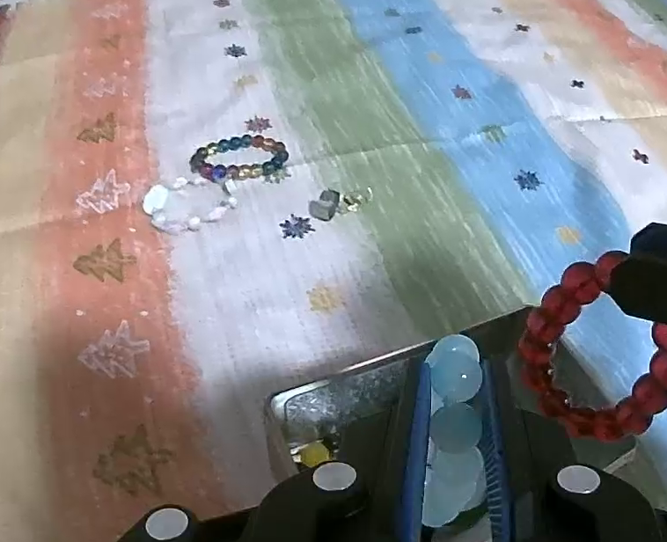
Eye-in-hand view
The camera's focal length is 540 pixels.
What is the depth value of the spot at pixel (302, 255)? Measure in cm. 34.7 cm
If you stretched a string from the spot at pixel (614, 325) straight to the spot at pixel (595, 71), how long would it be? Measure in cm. 35.7 cm
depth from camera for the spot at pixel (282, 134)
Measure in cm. 42.2 cm
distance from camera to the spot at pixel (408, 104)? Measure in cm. 45.8 cm
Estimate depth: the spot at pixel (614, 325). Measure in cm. 32.1 cm
